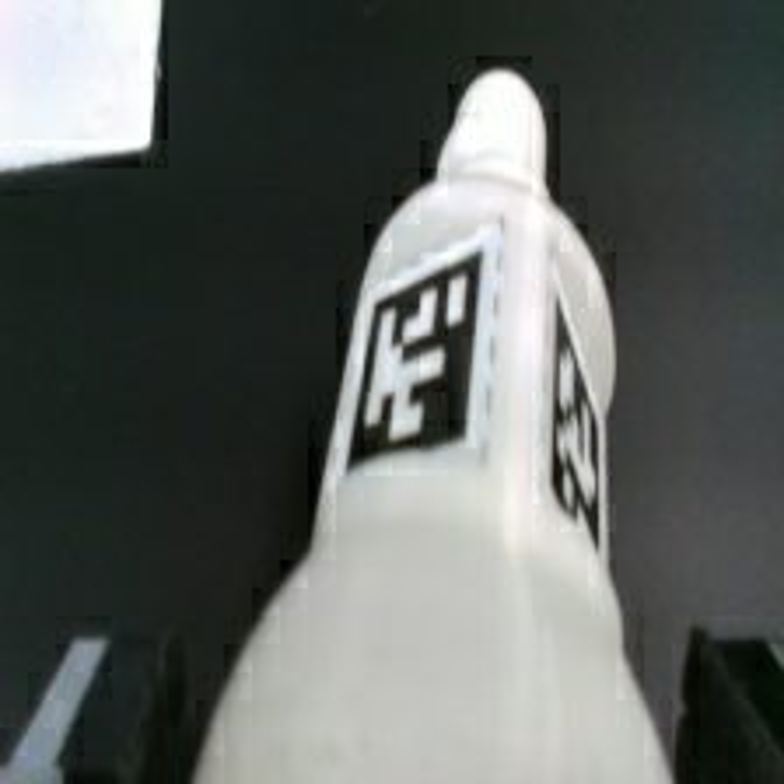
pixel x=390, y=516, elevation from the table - 48 mm
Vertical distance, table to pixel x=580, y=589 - 46 mm
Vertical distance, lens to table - 107 mm
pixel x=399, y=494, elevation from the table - 46 mm
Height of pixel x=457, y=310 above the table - 42 mm
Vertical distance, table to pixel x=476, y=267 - 43 mm
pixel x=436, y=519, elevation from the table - 49 mm
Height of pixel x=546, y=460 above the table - 44 mm
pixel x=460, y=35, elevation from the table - 0 mm
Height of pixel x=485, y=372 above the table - 45 mm
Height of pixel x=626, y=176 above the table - 0 mm
